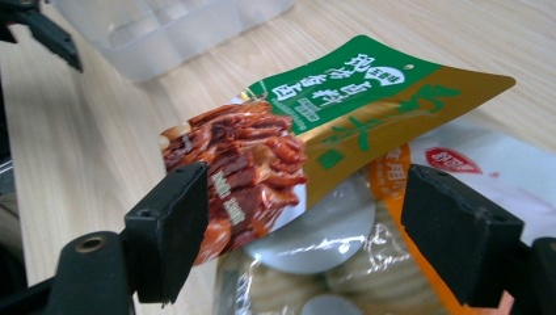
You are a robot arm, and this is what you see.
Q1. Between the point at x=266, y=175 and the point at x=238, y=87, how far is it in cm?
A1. 13.7 centimetres.

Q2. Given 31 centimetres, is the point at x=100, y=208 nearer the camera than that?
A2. Yes.

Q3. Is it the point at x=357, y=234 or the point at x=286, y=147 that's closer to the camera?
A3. The point at x=357, y=234.

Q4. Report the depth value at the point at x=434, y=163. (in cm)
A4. 20.3 centimetres.

